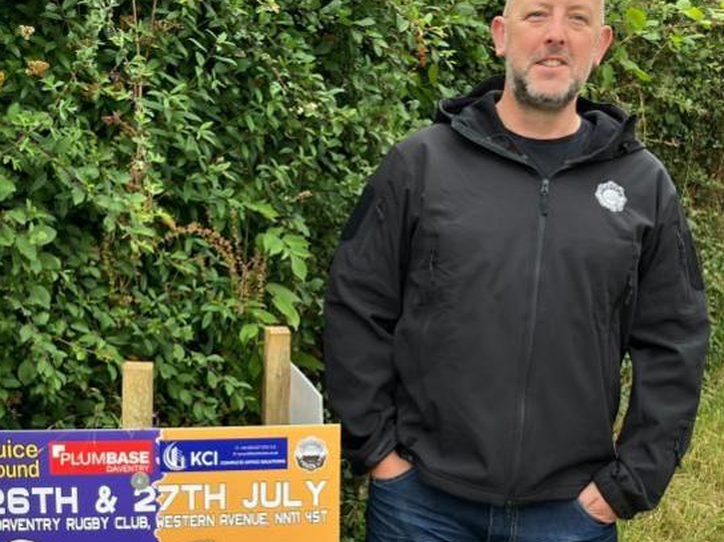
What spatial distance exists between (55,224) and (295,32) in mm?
1004

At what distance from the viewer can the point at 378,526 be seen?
258cm

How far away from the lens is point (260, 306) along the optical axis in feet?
9.02

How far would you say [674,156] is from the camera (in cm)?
592

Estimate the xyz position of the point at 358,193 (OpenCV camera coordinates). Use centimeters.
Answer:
(-1, -24, 318)

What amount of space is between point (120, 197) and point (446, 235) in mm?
756

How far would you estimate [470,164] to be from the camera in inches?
97.5

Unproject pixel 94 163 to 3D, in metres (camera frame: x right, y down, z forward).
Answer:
(-0.62, -0.25, 2.41)

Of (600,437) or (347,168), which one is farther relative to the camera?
(347,168)

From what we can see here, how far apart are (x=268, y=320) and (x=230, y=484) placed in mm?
551

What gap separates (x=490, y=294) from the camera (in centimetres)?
238

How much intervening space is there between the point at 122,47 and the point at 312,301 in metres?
0.92

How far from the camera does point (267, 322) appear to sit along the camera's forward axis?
8.96 feet

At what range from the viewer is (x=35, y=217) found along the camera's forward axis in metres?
2.29

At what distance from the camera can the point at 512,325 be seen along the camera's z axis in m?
2.38

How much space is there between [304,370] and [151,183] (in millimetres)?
953

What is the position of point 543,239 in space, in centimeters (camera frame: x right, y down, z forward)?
(42, -7, 239)

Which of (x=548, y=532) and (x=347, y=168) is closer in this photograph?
(x=548, y=532)

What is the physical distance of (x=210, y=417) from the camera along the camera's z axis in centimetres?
267

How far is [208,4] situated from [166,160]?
0.44 meters
